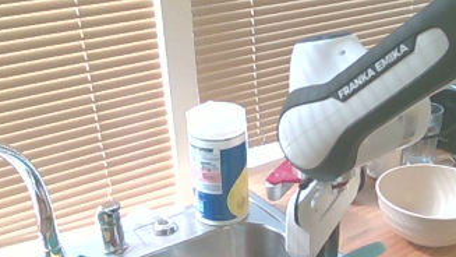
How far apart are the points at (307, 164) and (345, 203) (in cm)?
23.9
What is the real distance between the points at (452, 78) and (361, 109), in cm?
8.4
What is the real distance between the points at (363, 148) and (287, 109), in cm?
8.6
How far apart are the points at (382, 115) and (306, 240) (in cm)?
22.6
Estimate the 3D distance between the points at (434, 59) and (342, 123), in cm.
10.7
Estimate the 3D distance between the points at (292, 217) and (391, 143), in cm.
15.4
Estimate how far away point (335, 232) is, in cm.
77.4
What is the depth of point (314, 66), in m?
0.647
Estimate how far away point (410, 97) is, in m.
0.471
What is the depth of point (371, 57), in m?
0.490
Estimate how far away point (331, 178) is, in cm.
56.0
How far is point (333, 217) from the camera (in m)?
0.736
